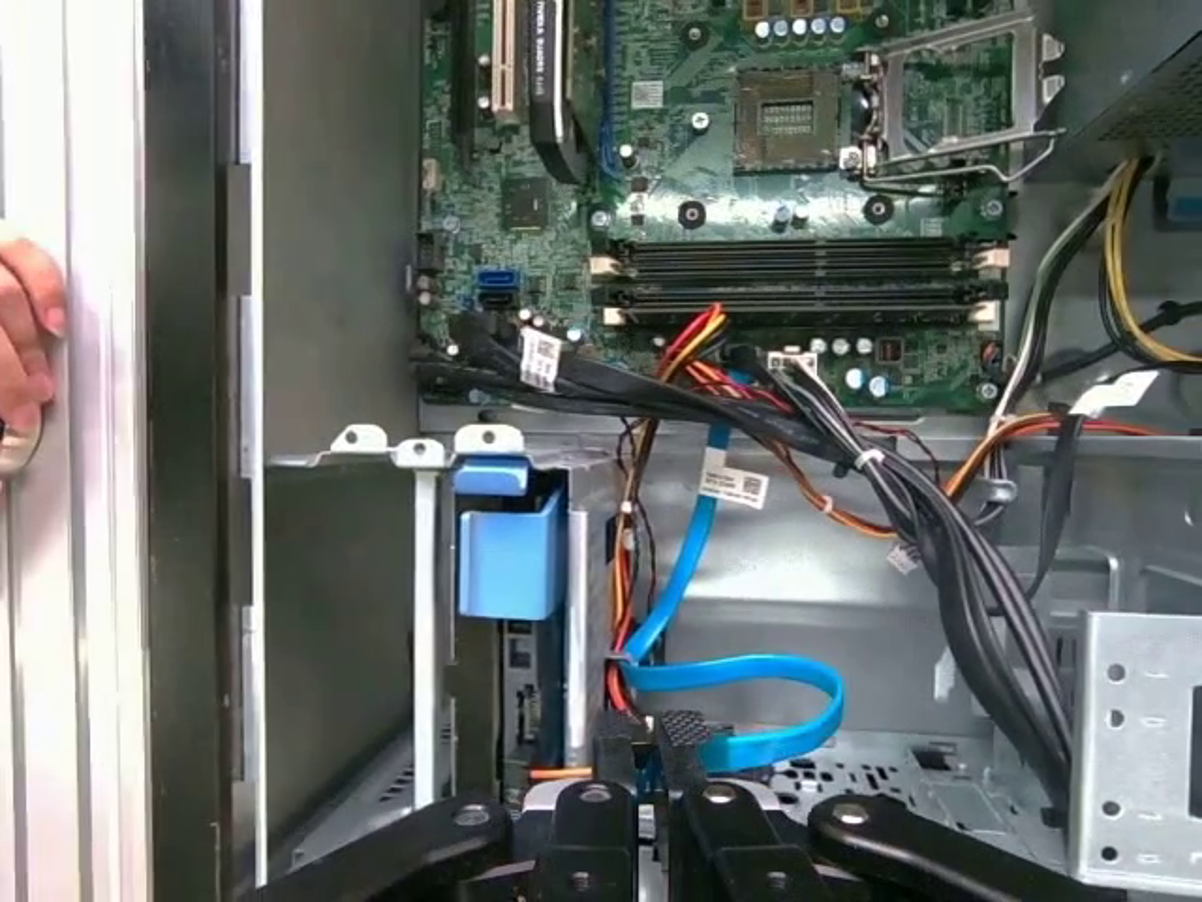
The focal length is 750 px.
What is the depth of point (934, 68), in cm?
29.3
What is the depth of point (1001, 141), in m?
0.273
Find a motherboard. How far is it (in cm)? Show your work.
Position in the image: (641, 164)
Endpoints: (422, 183), (1009, 208)
Size in the image = sqrt((1009 - 422)^2 + (208 - 183)^2) = 588 px
Actual size: about 24.2 cm
Distance = focal length * actual size / size in the image = 750 * 24.2 / 588 = 30.9 cm
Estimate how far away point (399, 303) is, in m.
0.311
